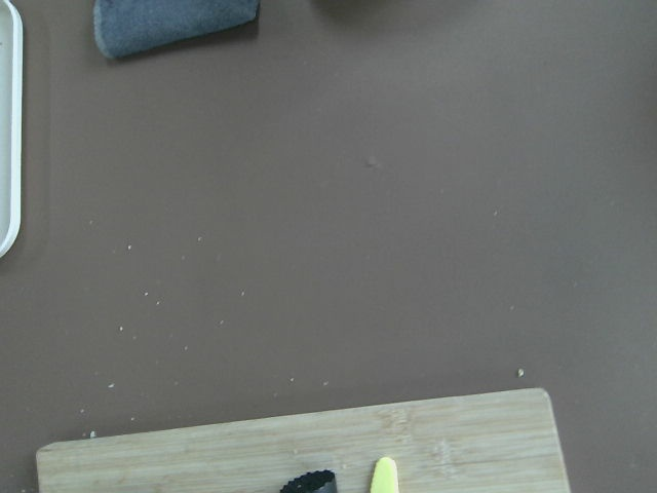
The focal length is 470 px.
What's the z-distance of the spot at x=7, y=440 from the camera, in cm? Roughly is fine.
roughly 34 cm
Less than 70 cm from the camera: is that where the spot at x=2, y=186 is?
yes
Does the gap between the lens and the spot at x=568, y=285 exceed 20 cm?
yes
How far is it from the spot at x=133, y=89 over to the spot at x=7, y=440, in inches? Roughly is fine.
roughly 11 in
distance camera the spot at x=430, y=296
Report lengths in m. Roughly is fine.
roughly 0.30 m
